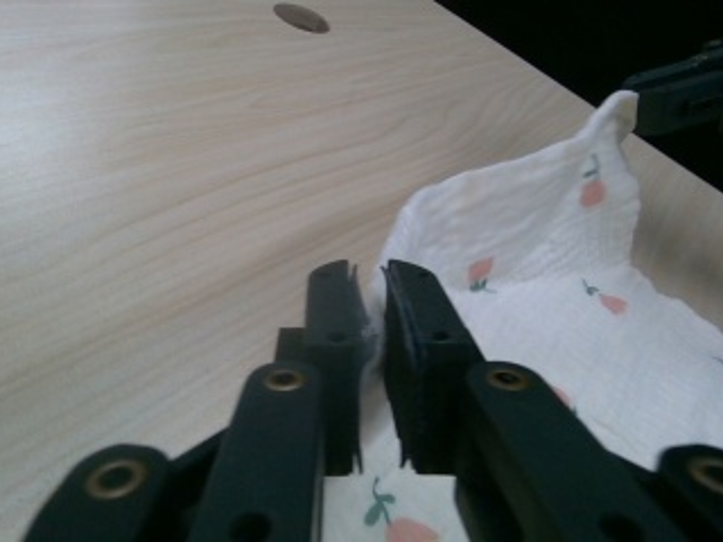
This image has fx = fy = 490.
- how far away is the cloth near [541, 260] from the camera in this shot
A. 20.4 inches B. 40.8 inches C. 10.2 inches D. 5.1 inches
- C.
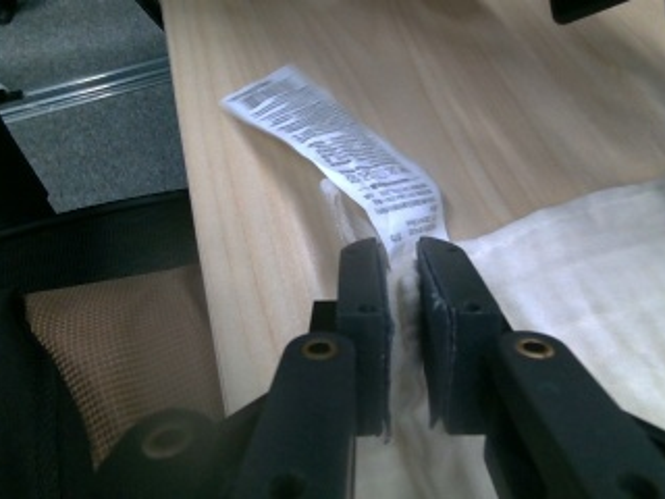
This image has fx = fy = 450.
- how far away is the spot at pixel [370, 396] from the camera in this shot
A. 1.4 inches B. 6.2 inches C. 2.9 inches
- C.
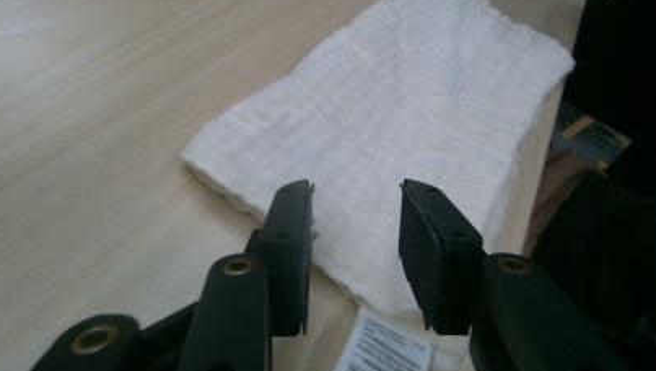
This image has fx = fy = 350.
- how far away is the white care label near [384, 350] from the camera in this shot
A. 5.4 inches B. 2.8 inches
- A.
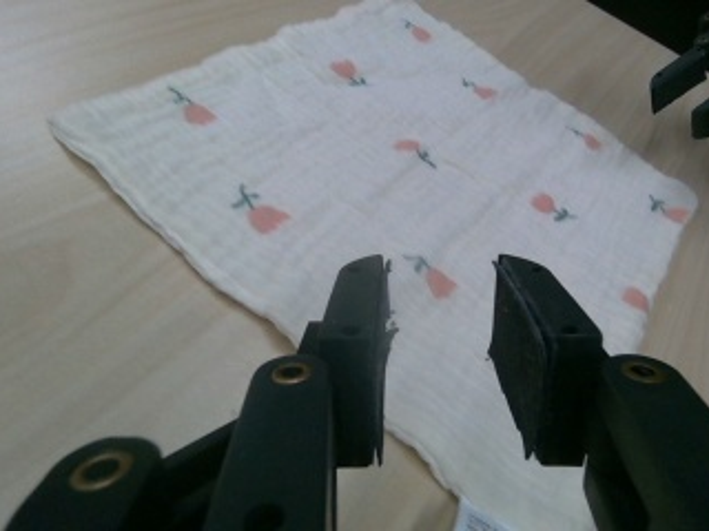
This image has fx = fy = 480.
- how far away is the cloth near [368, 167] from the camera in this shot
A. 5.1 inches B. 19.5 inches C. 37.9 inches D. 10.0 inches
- D.
